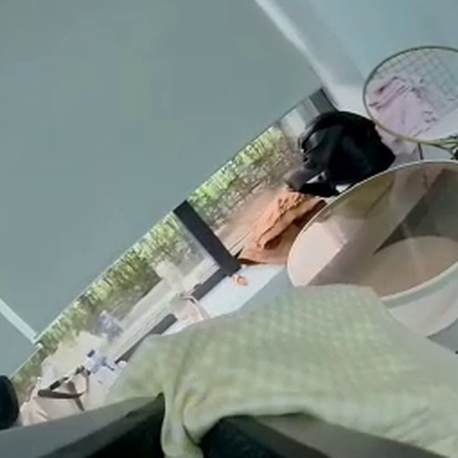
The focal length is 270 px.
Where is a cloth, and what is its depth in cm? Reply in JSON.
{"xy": [272, 236], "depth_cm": 105.2}
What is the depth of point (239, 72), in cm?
101.6
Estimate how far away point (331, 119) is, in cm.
95.6
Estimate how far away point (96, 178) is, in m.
1.000
